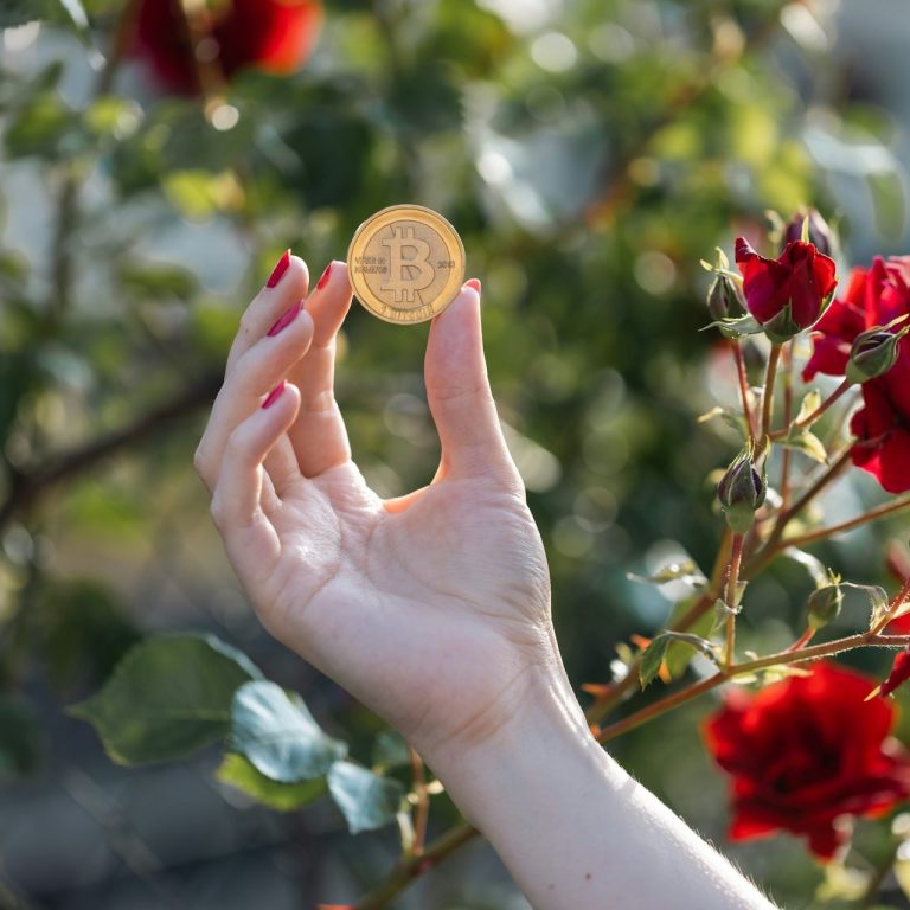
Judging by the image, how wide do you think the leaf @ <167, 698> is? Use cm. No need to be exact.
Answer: 4
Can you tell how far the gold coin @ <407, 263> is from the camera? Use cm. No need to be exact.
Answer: 64
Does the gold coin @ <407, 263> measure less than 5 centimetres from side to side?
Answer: Yes.
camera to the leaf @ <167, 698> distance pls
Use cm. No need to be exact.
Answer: 69
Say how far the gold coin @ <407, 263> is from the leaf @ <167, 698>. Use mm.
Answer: 178
